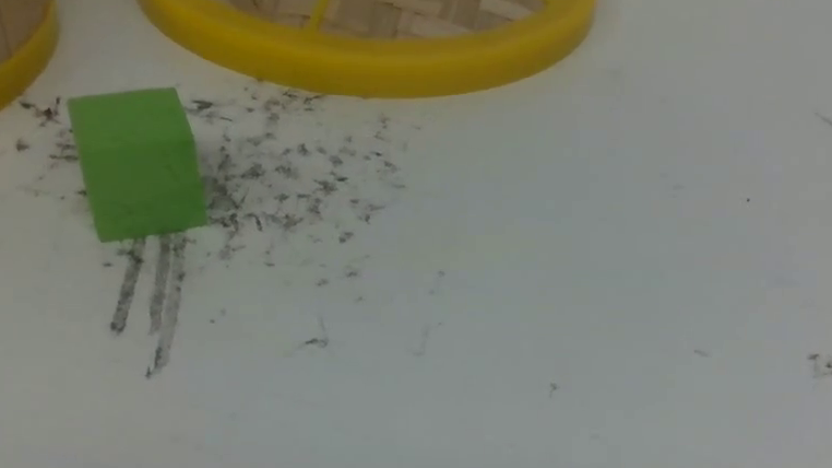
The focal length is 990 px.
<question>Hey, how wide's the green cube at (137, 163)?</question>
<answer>Approximately 3.4 centimeters</answer>
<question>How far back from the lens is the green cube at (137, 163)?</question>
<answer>Approximately 29.9 centimeters</answer>
